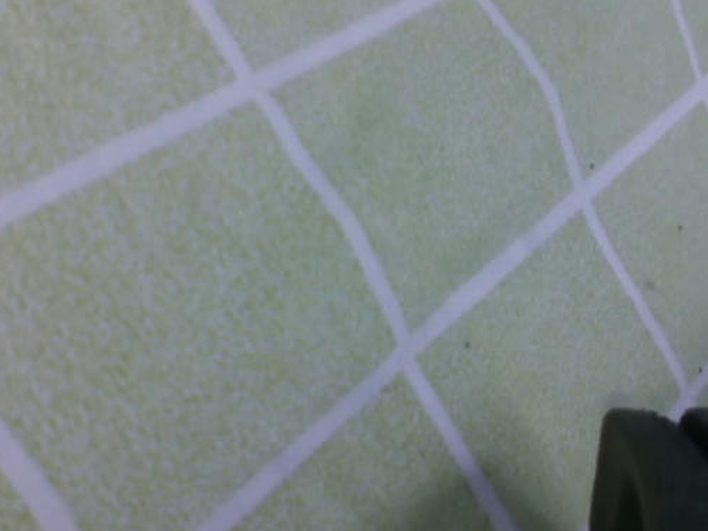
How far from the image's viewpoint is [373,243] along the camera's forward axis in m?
0.11

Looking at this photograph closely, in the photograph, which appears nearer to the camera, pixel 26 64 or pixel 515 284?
pixel 26 64

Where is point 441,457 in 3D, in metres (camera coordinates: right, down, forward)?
(0.011, 0.025, 0.112)

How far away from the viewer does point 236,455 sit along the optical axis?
0.09 m

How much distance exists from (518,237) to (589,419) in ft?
0.10

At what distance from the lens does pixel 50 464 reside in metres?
0.08

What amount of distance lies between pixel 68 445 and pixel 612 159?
3.95 inches

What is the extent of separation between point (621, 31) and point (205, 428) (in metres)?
0.10

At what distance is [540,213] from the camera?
0.13 m

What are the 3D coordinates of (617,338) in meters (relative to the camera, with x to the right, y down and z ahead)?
(0.042, 0.012, 0.138)

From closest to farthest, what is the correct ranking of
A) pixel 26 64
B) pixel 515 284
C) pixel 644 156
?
pixel 26 64 → pixel 515 284 → pixel 644 156

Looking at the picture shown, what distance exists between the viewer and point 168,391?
9.1 centimetres

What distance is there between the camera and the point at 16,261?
3.32 inches

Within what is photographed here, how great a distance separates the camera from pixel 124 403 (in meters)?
0.09

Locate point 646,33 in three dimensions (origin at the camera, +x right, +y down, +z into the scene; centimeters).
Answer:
(5.2, -4.2, 15.7)

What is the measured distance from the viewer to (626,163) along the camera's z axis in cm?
14.8

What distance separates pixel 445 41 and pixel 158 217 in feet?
0.18

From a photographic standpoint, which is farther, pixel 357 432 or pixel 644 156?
pixel 644 156

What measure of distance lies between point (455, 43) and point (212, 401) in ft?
0.22

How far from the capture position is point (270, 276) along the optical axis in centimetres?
10.1

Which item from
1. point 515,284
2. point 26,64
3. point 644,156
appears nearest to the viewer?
point 26,64

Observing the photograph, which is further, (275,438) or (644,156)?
(644,156)

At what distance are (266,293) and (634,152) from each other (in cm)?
8.0
